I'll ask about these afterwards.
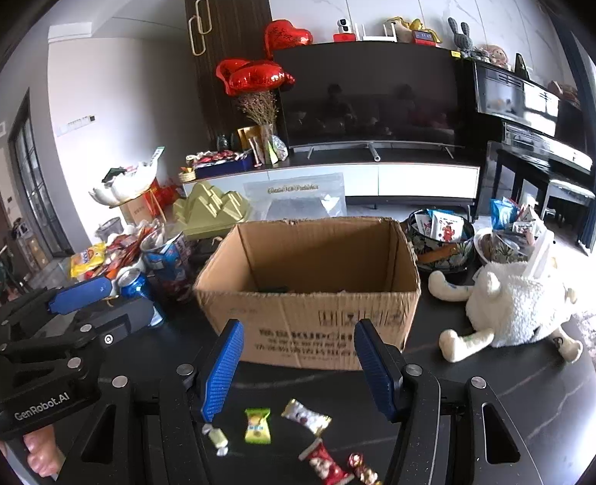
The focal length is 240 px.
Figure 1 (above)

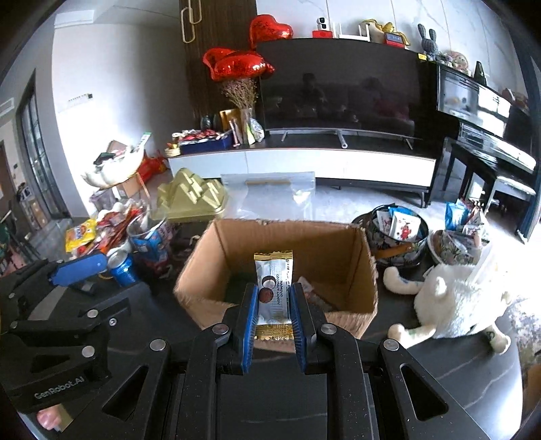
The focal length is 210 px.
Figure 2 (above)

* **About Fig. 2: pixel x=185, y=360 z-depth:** 0.060 meters
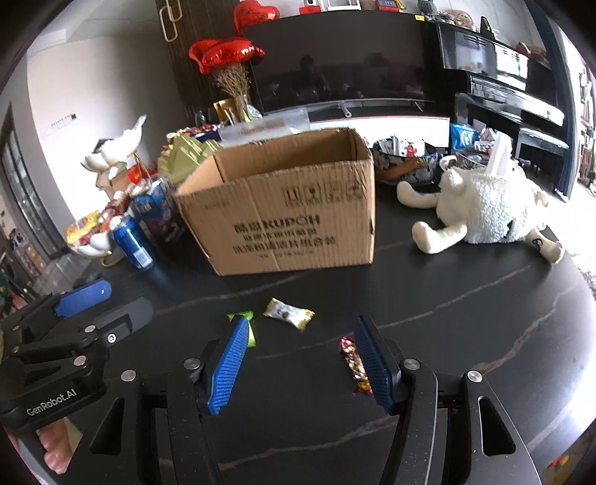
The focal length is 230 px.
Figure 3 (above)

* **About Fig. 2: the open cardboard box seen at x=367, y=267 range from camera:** 0.240 meters
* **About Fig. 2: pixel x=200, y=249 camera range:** 0.288 meters
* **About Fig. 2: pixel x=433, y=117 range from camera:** 0.963 meters
